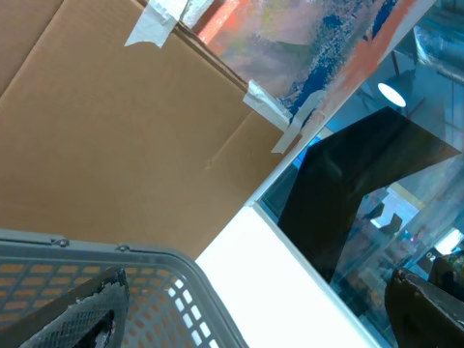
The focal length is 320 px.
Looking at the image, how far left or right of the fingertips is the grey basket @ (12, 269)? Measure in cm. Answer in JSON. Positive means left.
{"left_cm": 30.5}
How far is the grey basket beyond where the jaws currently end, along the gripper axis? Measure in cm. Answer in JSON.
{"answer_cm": 22.5}
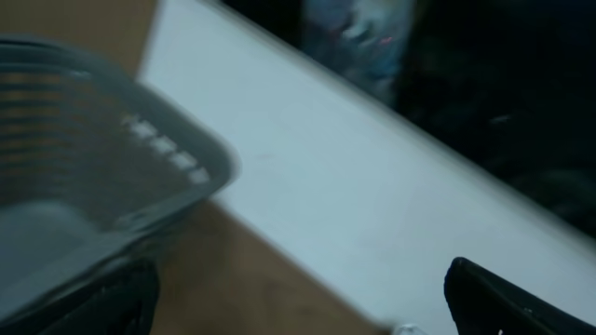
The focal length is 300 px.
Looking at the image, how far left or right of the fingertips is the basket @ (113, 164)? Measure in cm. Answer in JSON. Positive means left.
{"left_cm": 25.4}
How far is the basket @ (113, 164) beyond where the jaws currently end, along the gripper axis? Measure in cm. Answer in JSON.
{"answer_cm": 29.8}
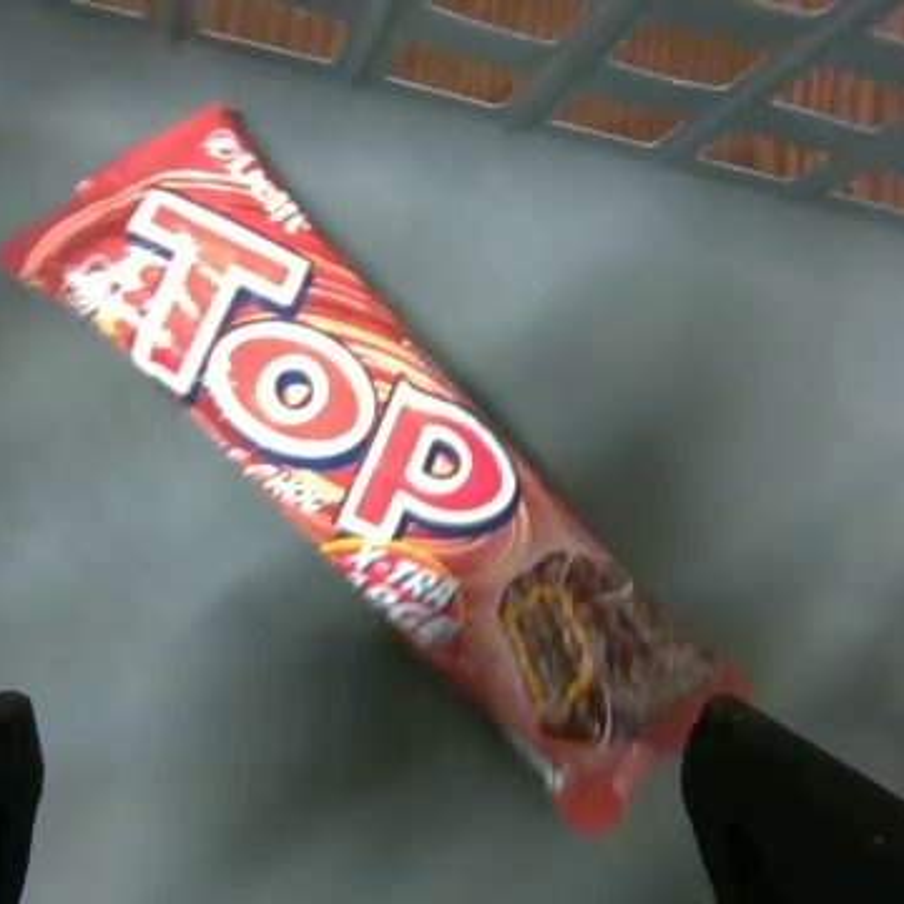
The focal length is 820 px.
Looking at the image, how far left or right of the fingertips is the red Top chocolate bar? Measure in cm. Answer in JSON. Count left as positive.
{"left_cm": 3.2}
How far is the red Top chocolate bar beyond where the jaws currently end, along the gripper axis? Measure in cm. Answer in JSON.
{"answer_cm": 8.3}
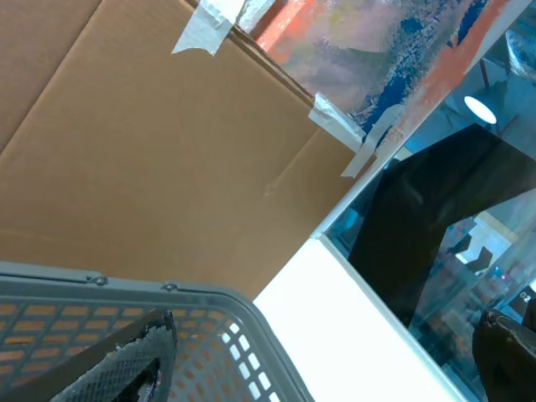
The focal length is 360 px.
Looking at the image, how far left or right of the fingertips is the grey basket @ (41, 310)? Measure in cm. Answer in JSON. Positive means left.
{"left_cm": 30.5}
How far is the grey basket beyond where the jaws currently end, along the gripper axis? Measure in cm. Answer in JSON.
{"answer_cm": 22.6}
